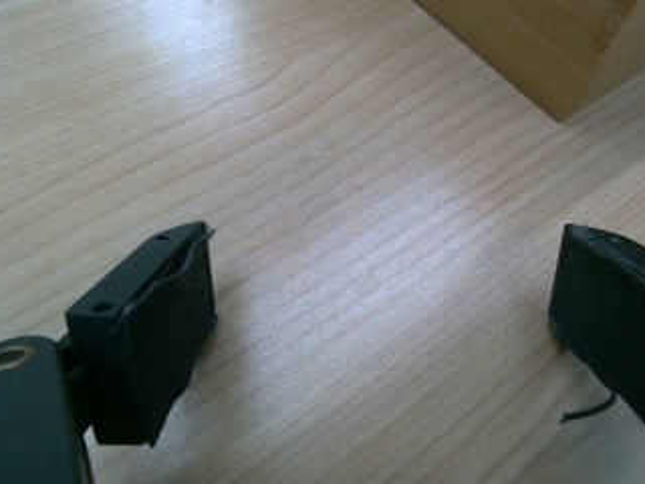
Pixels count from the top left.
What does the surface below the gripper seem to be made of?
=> light-coloured wood
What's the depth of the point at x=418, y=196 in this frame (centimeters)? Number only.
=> 11.5
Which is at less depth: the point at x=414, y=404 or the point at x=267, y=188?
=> point at x=414, y=404
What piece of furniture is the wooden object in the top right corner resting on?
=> table
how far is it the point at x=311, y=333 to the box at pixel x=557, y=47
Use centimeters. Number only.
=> 9.7
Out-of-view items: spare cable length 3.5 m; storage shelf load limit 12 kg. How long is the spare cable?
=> 3.5 m
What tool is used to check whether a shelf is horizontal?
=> a spirit level
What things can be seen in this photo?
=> gripper fingers, a table, a wooden object
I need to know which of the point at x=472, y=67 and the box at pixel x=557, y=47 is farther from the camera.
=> point at x=472, y=67
